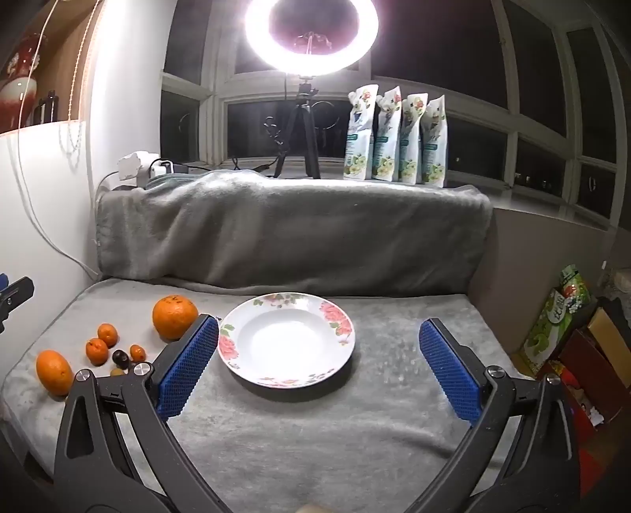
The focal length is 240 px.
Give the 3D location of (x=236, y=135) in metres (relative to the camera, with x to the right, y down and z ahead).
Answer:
(-0.408, -0.573, 1.080)

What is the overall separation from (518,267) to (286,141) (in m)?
0.573

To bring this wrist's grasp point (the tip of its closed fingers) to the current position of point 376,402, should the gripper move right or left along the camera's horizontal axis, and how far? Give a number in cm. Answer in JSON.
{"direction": "right", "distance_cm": 6.6}

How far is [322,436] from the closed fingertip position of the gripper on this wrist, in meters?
0.160

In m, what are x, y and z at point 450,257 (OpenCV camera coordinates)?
(0.244, 0.015, 0.397)

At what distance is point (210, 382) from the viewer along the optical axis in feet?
0.799

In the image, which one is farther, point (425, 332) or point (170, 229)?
point (170, 229)

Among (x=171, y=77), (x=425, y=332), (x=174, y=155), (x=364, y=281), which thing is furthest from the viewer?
(x=174, y=155)

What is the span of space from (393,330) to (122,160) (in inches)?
24.82

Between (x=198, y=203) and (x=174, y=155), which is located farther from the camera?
(x=174, y=155)

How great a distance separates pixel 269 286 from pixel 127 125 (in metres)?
0.597

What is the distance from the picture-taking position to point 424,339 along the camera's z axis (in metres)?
0.106

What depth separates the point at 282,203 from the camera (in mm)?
372

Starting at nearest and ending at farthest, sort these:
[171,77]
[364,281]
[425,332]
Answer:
[425,332], [364,281], [171,77]

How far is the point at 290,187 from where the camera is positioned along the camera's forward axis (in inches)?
14.70

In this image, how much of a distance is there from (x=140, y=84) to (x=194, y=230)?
548 mm

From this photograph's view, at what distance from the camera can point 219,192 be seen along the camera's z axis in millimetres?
374

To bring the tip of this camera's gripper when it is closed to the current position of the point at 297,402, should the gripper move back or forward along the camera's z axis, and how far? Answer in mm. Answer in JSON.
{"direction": "forward", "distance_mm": 100}

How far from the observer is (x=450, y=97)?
911 mm

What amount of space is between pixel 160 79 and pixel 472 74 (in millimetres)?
1444

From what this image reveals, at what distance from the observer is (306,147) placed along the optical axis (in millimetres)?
434

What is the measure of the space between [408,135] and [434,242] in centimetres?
26.9

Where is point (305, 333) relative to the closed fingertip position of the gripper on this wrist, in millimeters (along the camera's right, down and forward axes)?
(-18, 84, 202)

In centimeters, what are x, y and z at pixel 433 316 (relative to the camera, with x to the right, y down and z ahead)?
(19.6, 11.3, 36.5)

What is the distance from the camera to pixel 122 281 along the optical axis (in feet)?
1.363

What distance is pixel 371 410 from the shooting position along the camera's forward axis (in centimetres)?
21.6

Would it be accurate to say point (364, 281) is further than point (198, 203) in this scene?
Yes
